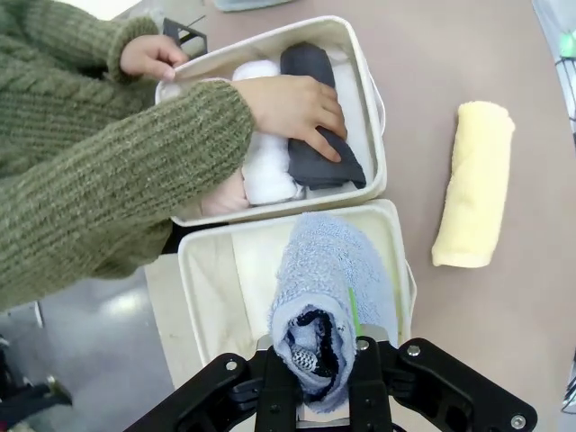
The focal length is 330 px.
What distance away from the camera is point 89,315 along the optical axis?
6.526 ft

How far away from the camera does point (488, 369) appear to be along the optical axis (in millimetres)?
428

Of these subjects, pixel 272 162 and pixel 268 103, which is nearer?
pixel 268 103

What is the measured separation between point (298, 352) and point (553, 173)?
504mm

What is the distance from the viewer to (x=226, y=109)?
0.324 meters

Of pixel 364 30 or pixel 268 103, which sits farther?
pixel 364 30

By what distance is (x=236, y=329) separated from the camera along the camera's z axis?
50.0 centimetres

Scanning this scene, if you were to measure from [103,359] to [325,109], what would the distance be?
2439mm

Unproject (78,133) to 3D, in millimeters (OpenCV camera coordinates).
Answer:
(-299, -124, 394)

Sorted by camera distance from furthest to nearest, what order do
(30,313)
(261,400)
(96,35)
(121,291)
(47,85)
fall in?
(30,313)
(121,291)
(96,35)
(47,85)
(261,400)

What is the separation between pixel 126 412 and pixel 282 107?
2.606 m

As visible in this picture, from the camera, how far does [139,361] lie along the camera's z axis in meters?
1.852

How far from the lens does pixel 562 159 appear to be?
368 mm

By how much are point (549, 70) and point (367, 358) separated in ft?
1.816

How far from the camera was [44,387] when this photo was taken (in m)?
2.243

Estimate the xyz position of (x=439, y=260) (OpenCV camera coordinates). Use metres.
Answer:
(0.197, 0.053, 0.384)

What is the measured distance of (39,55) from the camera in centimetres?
34.0
